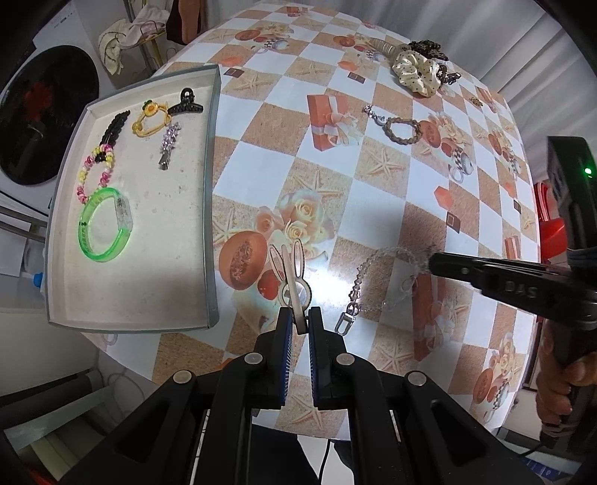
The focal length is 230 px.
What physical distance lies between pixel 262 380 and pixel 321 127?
25.3 cm

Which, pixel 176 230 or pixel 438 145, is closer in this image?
pixel 176 230

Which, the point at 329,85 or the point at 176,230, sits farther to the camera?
the point at 329,85

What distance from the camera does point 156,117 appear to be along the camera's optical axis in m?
0.20

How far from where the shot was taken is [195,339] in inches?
7.15

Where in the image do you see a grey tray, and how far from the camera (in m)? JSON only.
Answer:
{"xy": [206, 194], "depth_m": 0.201}

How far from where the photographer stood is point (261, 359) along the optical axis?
0.255 ft

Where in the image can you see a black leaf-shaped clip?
(115, 127)

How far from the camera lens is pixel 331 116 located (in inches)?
9.44

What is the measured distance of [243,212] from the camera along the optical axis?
0.680ft

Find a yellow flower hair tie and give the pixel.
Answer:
[149, 118]

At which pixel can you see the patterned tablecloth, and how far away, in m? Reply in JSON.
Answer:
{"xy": [261, 157], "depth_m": 0.219}

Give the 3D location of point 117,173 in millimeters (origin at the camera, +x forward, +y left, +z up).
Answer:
(187, 207, 92)

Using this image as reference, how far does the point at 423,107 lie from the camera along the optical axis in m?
0.27

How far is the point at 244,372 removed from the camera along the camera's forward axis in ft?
0.23

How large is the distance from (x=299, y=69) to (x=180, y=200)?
24.9 cm

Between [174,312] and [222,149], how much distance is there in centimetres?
17.0

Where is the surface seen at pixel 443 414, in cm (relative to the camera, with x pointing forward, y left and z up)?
(4.9, -4.5, -5.0)

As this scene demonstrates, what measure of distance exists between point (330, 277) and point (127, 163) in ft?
0.84

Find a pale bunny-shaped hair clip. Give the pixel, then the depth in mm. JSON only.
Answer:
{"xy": [292, 274], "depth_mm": 141}

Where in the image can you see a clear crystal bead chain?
(377, 278)

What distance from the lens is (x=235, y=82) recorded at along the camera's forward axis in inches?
9.17

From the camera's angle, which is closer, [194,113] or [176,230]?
[176,230]
